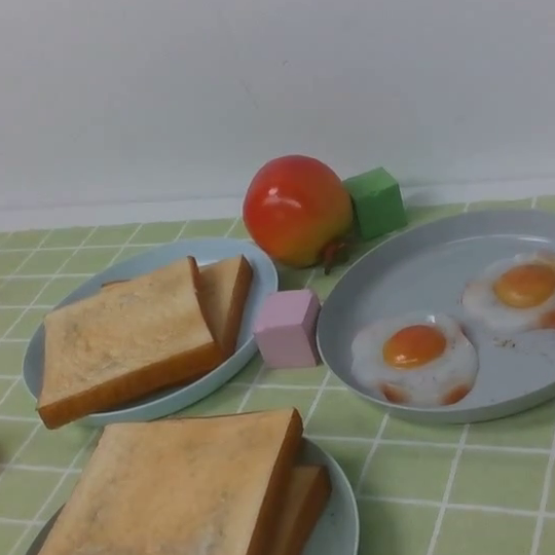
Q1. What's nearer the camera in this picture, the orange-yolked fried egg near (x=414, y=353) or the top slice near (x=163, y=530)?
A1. It's the top slice.

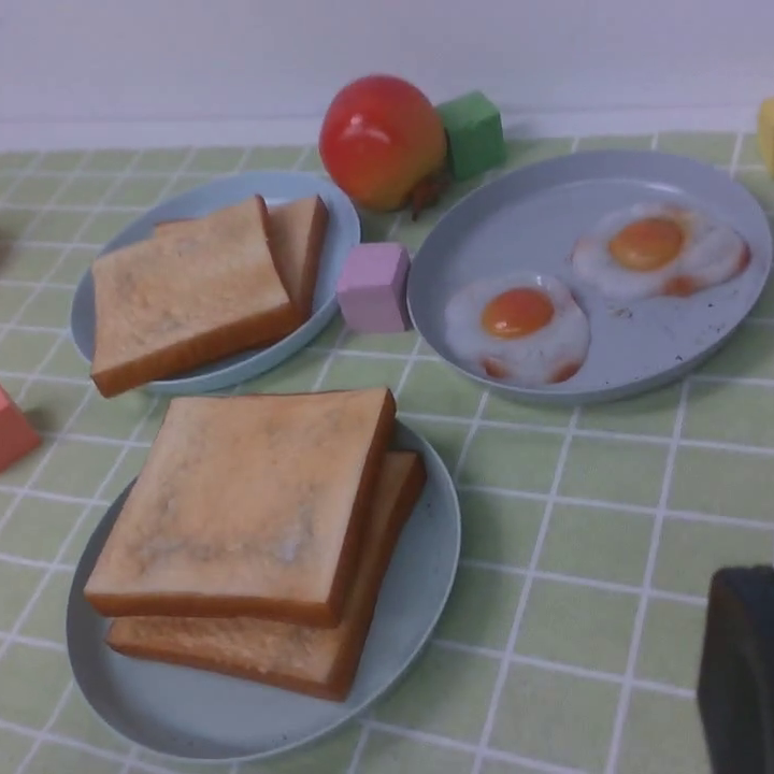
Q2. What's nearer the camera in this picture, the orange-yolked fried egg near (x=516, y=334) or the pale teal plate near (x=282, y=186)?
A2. It's the orange-yolked fried egg.

